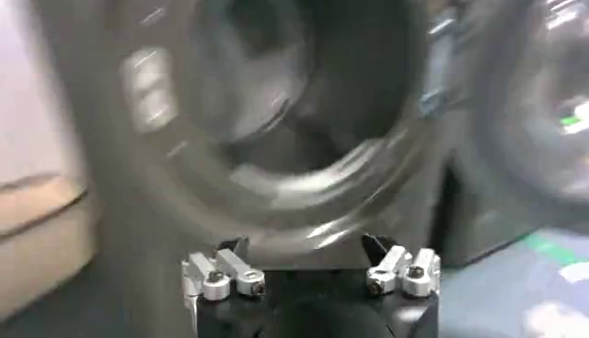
What's the depth to the spot at pixel <410, 221> in cm? Digits only.
64.1
